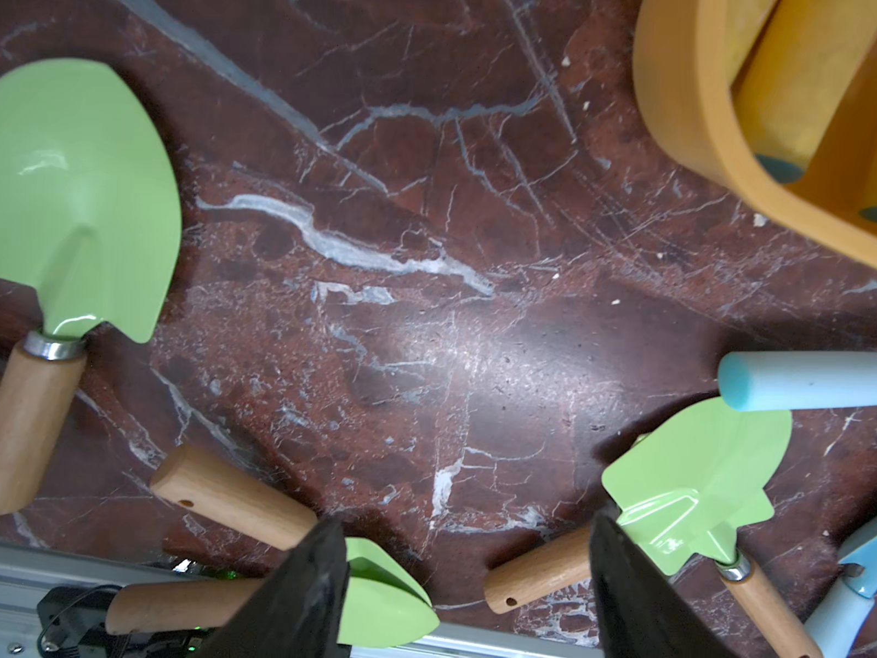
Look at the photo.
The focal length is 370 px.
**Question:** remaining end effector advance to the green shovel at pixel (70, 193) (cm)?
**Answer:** 9.2 cm

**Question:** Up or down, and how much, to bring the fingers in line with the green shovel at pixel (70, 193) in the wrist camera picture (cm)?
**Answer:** 6.6 cm up

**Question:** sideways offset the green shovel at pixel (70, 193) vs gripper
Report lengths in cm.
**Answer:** 15.8 cm left

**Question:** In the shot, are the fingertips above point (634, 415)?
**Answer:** no

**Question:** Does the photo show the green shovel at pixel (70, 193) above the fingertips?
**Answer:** yes

